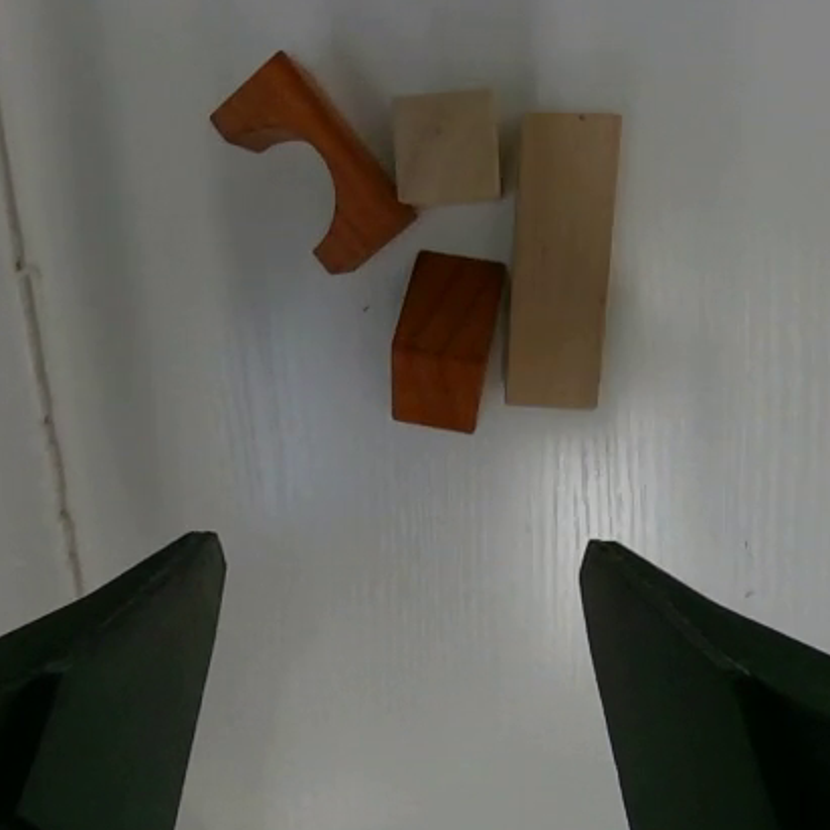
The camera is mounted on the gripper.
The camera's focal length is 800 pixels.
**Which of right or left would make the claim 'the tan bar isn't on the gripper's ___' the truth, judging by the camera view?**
Left

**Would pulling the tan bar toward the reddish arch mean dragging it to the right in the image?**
No

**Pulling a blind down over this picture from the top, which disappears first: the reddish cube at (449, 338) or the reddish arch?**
The reddish arch

